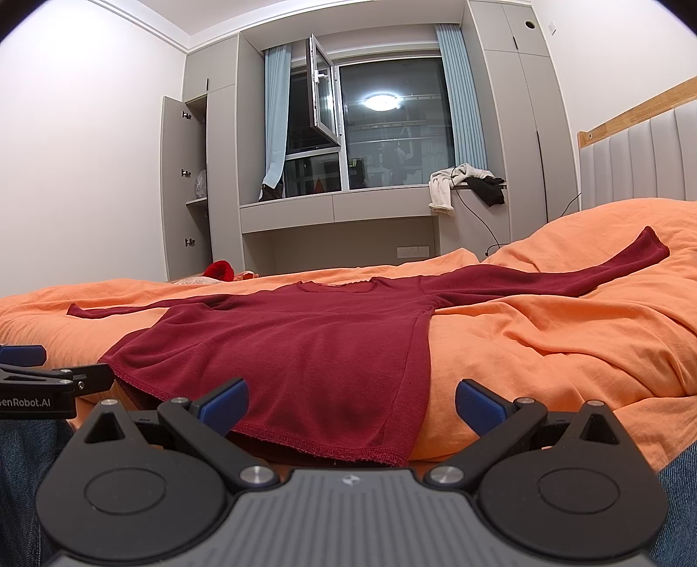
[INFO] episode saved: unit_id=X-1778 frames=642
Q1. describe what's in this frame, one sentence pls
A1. A gripper with two dark jaws faces a dark red long-sleeved top spread out on orange bedding, with a window, blue curtains and grey cupboards behind.

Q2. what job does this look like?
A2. Probably folding or handling clothes

Q3. What depth does the camera see the open cupboard door at (183, 183) at, in m? Round it.
A3. 2.2 m.

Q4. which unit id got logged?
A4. X-1778

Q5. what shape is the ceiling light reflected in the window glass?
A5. Oval

Q6. In this picture, how far from the camera is the orange bedcover at (566, 340), in m? Round it.
A6. 0.3 m.

Q7. Give an estimate of the distance between the open cupboard door at (183, 183) and the orange bedcover at (566, 340). (Unit: m) Round it.
A7. 2.7 m.

Q8. Pixel (335, 93) from pixel (451, 193), distance, in m? Round it.
A8. 1.6 m.

